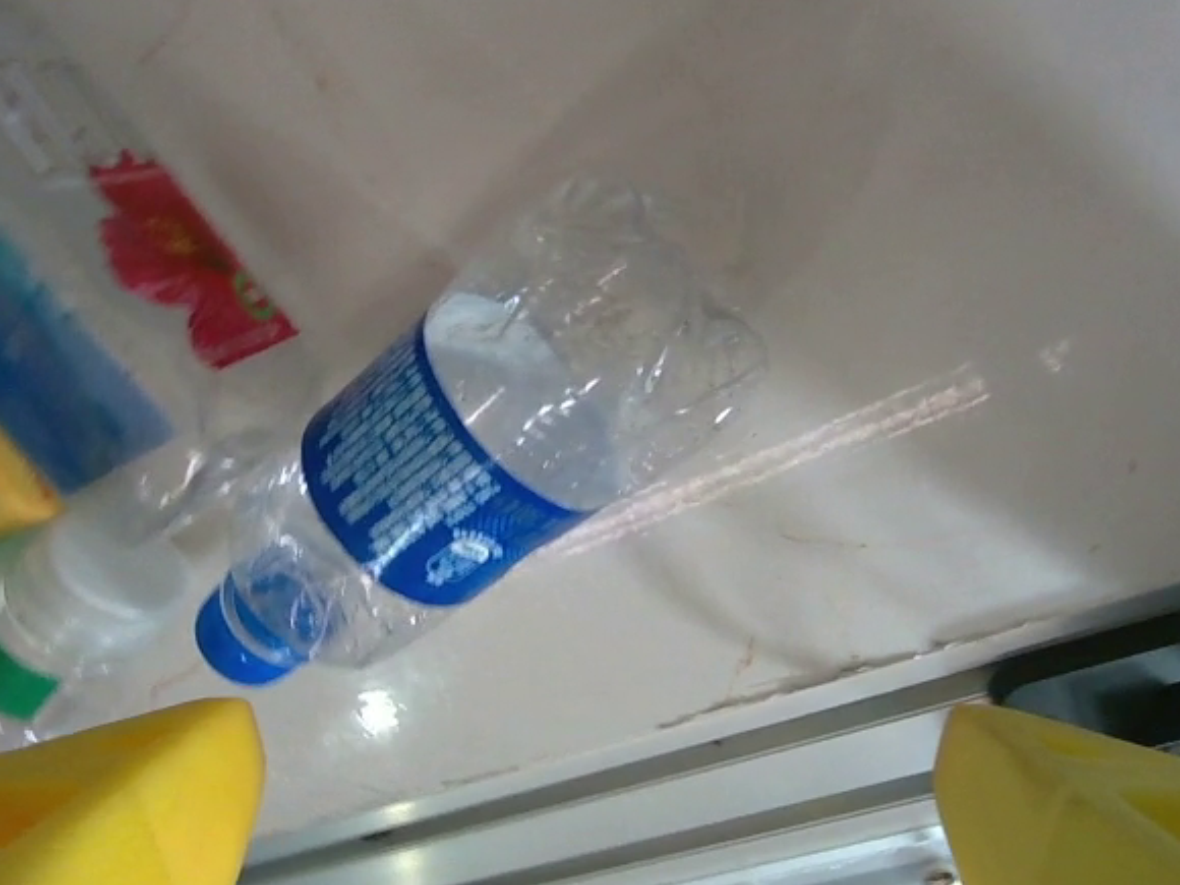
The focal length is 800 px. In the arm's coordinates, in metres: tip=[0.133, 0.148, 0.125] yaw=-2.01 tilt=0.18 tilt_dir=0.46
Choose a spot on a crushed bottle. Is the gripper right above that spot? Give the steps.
Crushed bottle: pixel (493, 479)
Where the gripper would land: (666, 433)
Gap right in the image ≈ -0.028 m
Gap up in the image ≈ 0.009 m (measured in the arm's xy plane; from this camera angle, the point appears below the landing spot)
Image right, in the arm's axes = (cos(yaw), sin(yaw)) = (cos(-2.01), sin(-2.01)) = (-0.425, -0.905)
Image up, in the arm's axes = (-sin(yaw), cos(yaw)) = (0.905, -0.425)
Move = gap right · image right + gap up · image up = -0.028 · (-0.425, -0.905) + 0.009 · (0.905, -0.425) = (0.020, 0.022) m
New position = tip + move = (0.133, 0.148) + (0.020, 0.022) = (0.153, 0.170) m
Distance to move = √(0.020² + 0.022²) = 0.030 m
Lined up (within 0.02 m)? 0.030 ≥ 0.02, so no
